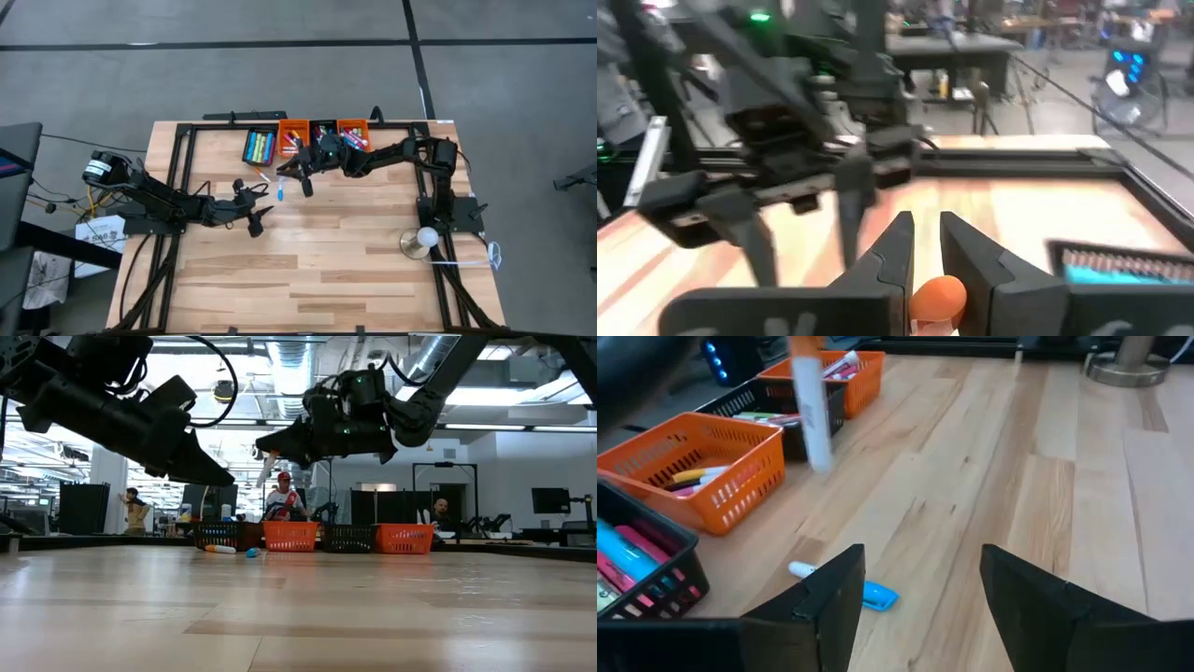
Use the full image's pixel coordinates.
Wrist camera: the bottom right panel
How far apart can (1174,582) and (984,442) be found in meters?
0.206

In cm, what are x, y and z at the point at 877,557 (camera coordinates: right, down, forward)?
(-1.6, 3.9, 23.7)

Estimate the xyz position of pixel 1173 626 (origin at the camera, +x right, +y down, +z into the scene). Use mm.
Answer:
(38, 16, 41)

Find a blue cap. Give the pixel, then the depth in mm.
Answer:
(879, 596), 199 mm

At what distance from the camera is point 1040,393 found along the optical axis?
16.36 inches

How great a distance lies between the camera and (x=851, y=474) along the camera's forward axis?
1.046 feet

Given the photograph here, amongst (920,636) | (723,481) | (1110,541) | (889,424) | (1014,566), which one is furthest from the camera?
(889,424)

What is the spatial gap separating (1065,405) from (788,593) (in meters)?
0.423

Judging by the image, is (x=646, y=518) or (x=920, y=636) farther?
(x=646, y=518)

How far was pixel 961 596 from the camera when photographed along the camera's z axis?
0.669ft

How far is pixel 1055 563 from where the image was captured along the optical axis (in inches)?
8.48

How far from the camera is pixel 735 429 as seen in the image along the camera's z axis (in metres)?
0.318

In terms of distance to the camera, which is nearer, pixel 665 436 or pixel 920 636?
pixel 920 636

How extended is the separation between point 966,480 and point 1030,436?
0.355ft

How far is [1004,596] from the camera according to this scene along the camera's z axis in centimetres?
8.8

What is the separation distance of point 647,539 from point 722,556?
61 millimetres

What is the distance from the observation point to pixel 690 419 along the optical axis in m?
0.341

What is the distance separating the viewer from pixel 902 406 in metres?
0.426
